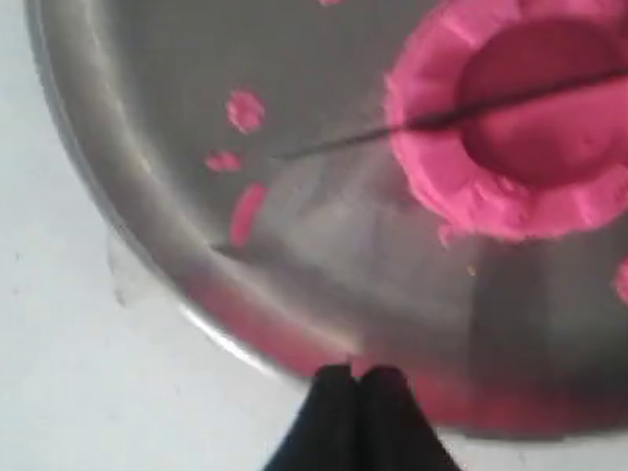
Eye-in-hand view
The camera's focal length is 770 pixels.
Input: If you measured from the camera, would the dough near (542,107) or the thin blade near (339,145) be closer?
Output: dough
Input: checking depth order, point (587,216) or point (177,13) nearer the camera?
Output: point (587,216)
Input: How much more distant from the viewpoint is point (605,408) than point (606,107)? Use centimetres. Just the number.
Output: 3
